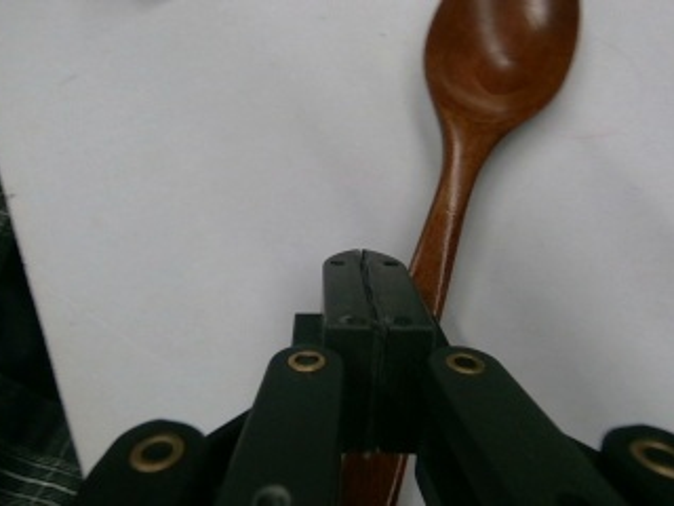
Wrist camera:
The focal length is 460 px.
[request] Is the spot at pixel (613, 28) less than 32 cm from the camera?
[reply] yes
[request] Distance of the spot at pixel (595, 382) relative to the brown wooden spoon near (483, 95)? Tell me briefly.
[reply] They're about 7.1 cm apart.
[request] Measure how far the spot at pixel (68, 161) and the spot at pixel (87, 323) are from each other. Tell me briefly.
[reply] They're about 5.4 cm apart.
[request] Tell me the distance between the spot at pixel (613, 28) and the spot at pixel (601, 384). Tell me briefly.
[reply] Around 10.8 cm, point to point.
